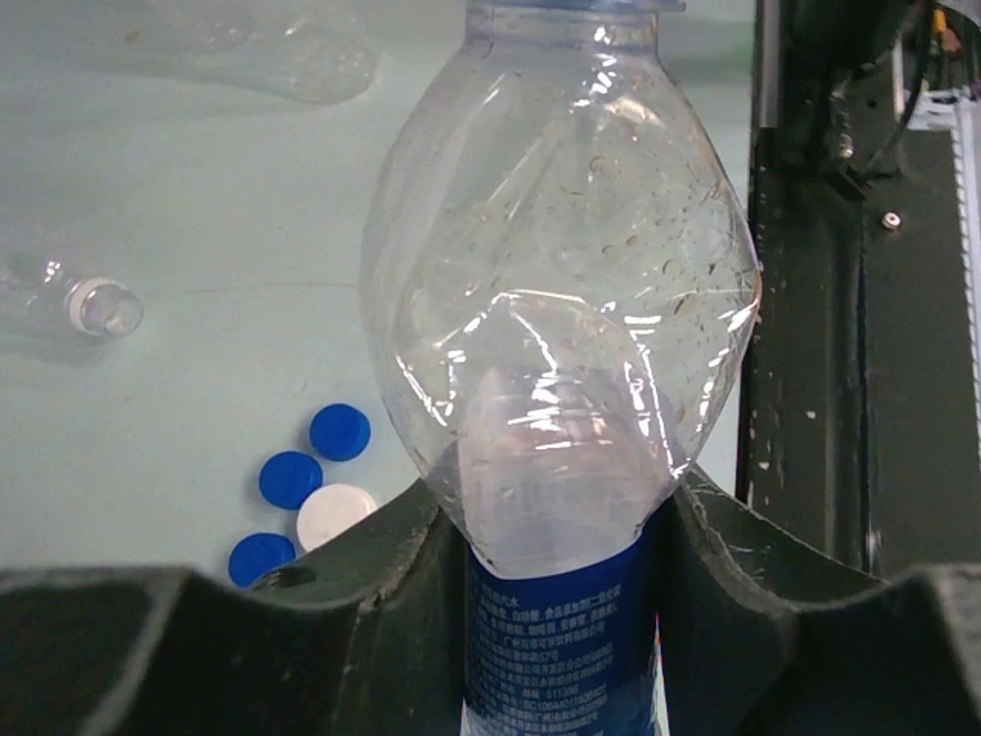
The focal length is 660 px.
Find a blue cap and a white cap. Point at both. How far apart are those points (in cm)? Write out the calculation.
Blue cap: pixel (339, 428), depth ≈ 35.4 cm
White cap: pixel (339, 505), depth ≈ 33.8 cm
Difference in the image plane ≈ 3.8 cm
Depth difference = 35.4 − 33.8 = 1.6 cm
Total distance = √(difference in the image plane² + depth difference²) = √(3.8² + 1.6²) = 4.1 cm
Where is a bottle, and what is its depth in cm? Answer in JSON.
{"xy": [5, 284], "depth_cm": 35.1}
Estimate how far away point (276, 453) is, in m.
0.36
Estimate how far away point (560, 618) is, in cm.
9.6
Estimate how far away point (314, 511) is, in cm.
33.6
